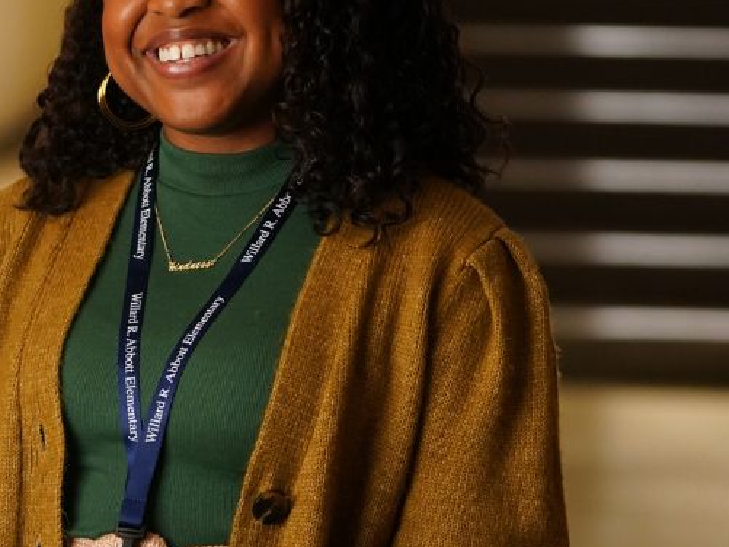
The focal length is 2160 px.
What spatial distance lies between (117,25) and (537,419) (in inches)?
17.3

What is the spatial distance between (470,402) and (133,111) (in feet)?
1.33

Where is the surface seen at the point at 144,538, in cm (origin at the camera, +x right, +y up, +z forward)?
(-17, -20, 165)

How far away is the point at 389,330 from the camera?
164 centimetres

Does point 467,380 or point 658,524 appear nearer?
point 467,380

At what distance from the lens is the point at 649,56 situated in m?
8.01

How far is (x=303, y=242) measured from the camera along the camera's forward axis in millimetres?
1677

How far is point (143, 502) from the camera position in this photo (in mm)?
1639

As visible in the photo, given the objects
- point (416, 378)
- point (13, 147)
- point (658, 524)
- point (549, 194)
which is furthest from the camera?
point (13, 147)

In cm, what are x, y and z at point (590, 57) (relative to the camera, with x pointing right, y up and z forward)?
(83, 79, 801)

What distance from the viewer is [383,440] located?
164 centimetres

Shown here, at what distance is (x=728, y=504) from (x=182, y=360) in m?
4.77

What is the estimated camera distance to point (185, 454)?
1.65m

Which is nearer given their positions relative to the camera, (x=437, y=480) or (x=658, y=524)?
(x=437, y=480)

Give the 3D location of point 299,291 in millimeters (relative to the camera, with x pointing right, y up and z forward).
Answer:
(-50, -14, 1657)

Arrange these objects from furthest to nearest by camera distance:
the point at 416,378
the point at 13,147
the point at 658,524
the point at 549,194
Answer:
the point at 13,147 > the point at 549,194 > the point at 658,524 > the point at 416,378

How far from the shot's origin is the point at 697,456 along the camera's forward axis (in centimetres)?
668

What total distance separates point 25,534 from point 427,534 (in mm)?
319

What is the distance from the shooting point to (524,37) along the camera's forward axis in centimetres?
810

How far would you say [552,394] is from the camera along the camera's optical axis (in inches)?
65.7

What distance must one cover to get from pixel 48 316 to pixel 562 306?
5936mm

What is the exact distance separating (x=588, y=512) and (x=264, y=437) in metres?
4.57
